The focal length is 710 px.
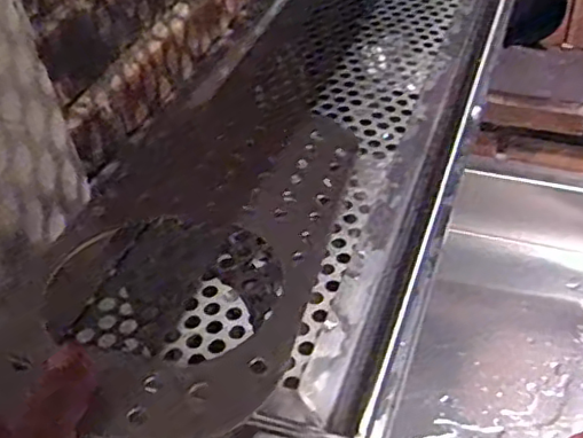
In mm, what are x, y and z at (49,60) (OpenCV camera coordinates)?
(-146, -97, 457)

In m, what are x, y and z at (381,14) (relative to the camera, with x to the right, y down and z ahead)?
(0.088, -0.198, 0.682)

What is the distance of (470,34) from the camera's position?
0.628m

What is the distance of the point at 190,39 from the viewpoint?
60.2 cm

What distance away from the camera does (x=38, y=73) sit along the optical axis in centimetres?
42.1

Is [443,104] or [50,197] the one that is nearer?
[50,197]

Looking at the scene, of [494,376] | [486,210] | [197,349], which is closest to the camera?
[197,349]

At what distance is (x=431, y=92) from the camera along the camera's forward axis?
57.7cm

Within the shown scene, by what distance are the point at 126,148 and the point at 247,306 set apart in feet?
0.591

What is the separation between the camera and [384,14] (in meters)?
0.684

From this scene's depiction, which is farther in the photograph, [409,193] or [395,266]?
[409,193]

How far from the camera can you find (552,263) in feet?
3.135

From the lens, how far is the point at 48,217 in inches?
17.69

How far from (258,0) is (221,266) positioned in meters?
0.342

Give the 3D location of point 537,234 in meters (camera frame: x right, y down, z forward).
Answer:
(0.380, 0.024, 1.052)

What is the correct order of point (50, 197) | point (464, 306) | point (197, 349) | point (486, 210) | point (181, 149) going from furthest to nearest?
point (486, 210) → point (464, 306) → point (181, 149) → point (50, 197) → point (197, 349)

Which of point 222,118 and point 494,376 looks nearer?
point 222,118

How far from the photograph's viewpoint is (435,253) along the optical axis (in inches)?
17.28

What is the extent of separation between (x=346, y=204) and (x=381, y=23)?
0.259 m

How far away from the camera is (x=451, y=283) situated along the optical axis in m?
0.978

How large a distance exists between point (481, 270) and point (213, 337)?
65.3 centimetres

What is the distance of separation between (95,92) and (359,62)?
8.96 inches

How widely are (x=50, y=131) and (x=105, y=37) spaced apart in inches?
3.87
